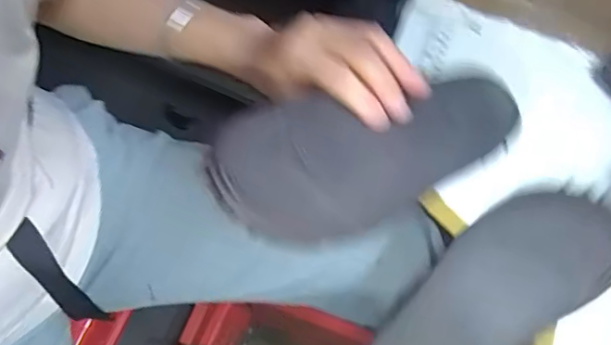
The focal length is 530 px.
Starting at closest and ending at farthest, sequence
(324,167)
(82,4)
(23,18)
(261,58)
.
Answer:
(23,18), (324,167), (261,58), (82,4)

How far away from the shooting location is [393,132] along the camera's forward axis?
38.0 cm

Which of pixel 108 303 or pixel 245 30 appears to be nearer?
pixel 245 30

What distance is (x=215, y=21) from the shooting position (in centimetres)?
44.3

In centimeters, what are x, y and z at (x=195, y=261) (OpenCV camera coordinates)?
(-11.6, 9.4, 56.3)

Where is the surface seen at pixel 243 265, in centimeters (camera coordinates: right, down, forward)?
(-6.7, 10.0, 57.4)

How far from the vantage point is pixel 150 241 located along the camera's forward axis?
55.0cm

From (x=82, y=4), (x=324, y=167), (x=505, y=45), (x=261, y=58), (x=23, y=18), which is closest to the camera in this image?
(x=23, y=18)

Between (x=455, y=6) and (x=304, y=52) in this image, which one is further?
(x=455, y=6)

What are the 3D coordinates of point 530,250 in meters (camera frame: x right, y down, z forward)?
(0.180, 0.063, 0.426)

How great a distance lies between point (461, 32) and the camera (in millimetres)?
535

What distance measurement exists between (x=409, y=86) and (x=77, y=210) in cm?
30.6

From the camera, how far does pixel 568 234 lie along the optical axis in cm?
40.7

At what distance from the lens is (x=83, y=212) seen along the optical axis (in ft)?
1.569

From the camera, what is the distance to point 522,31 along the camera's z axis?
0.539 m

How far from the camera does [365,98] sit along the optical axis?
1.225 feet

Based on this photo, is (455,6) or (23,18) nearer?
(23,18)

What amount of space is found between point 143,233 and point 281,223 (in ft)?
0.855

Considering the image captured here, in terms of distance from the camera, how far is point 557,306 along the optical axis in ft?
1.383

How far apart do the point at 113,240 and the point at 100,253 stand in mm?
18

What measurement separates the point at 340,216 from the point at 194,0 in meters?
0.230

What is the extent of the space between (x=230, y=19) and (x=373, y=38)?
0.132 meters

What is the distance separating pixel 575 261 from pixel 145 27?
1.292ft
